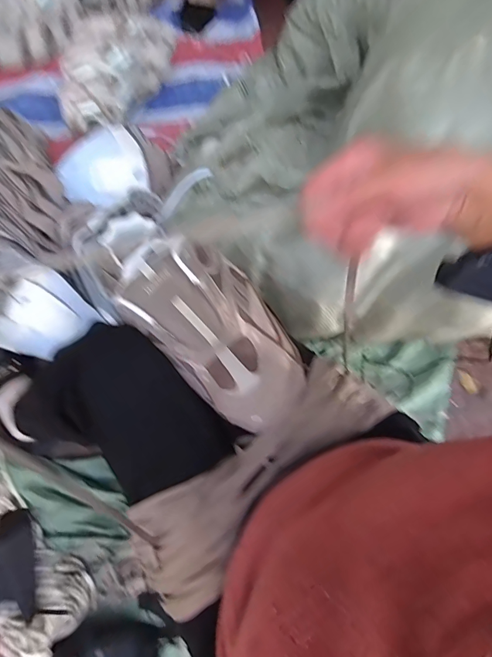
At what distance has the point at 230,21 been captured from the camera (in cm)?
106.4

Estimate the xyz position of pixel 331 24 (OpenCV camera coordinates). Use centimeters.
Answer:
(17.3, -61.9, 86.5)

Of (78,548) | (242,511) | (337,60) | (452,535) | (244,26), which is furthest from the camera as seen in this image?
(244,26)

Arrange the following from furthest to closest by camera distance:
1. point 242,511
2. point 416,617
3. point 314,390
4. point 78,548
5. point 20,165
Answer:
point 20,165, point 78,548, point 314,390, point 242,511, point 416,617

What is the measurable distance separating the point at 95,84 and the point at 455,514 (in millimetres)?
952

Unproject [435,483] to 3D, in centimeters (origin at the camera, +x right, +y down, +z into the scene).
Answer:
(12.3, 10.1, 26.6)

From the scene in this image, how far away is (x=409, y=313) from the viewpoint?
2.238 ft

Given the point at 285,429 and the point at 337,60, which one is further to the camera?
the point at 337,60

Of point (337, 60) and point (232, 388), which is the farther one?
point (337, 60)

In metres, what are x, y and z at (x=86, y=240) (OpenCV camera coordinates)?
(-0.309, -0.168, 0.773)

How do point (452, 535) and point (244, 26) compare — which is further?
point (244, 26)

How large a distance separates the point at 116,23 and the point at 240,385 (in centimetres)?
85.5

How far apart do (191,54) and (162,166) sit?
1.261ft

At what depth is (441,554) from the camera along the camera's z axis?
22.0 centimetres

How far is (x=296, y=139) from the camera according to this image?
0.797m

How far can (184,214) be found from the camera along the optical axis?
28.04 inches

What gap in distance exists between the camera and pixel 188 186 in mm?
723

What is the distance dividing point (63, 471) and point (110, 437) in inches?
15.31

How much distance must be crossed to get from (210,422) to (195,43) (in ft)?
3.300

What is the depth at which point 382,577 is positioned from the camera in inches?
8.95

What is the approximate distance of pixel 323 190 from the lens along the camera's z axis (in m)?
0.291

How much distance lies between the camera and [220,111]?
93.3 cm

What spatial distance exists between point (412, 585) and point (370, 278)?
52.6 centimetres
